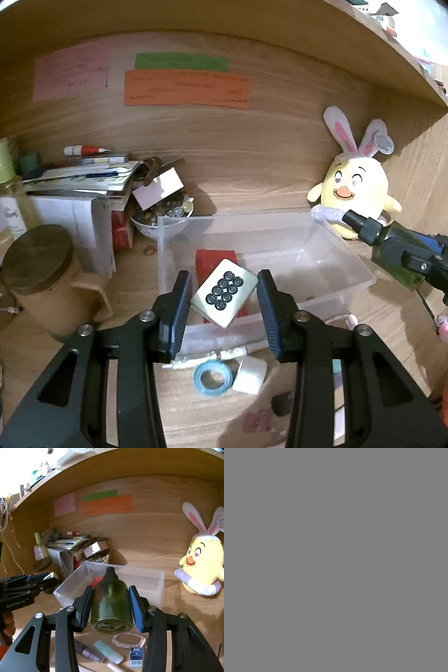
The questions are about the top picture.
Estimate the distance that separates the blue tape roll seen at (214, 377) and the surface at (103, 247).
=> 204 millimeters.
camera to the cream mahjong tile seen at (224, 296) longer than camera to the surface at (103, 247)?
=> Nope.
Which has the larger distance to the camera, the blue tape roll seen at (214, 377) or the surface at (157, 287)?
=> The surface at (157, 287).
